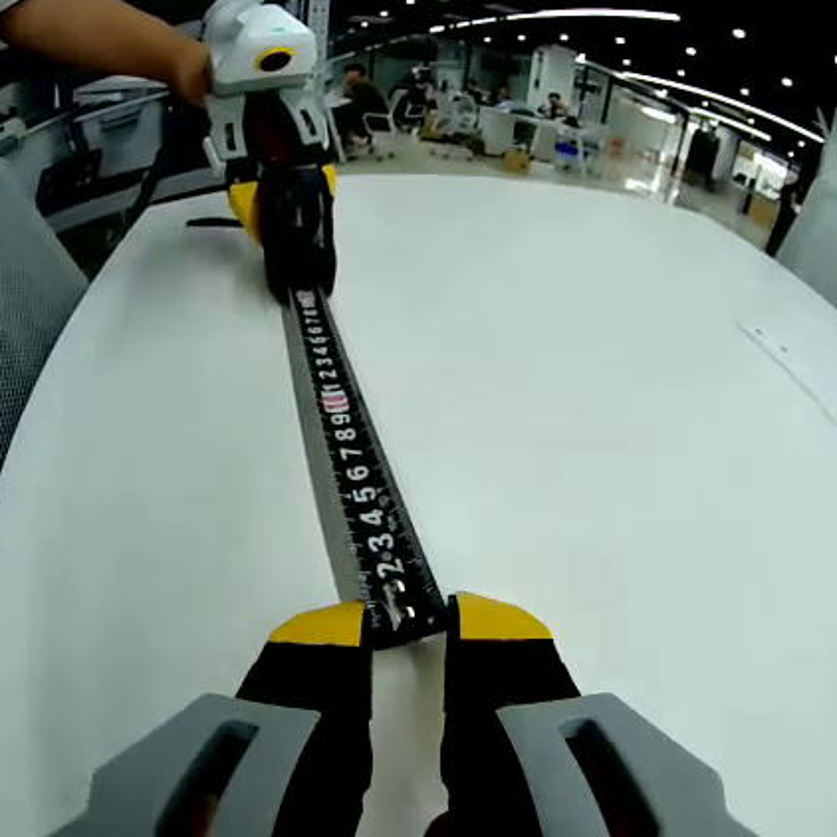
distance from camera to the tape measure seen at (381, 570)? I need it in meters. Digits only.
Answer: 0.123
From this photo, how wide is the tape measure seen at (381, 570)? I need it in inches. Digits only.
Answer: 1.2
